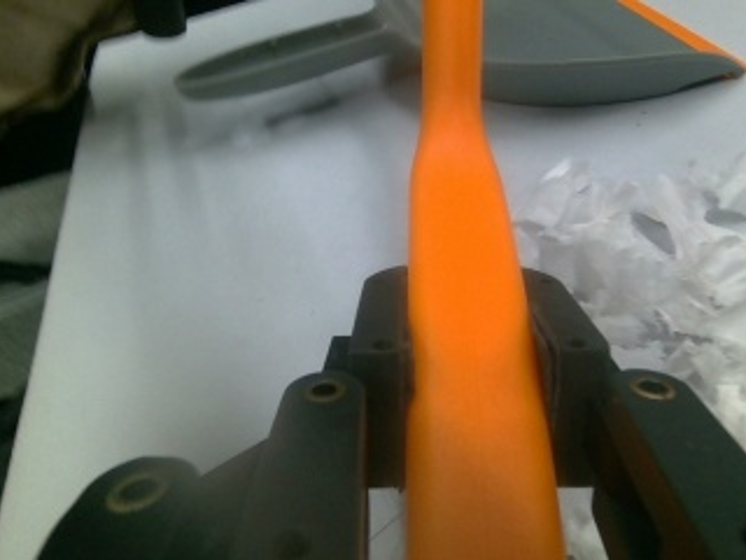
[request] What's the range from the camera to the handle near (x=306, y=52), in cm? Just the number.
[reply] 23.9
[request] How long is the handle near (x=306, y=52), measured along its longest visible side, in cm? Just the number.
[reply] 10.3
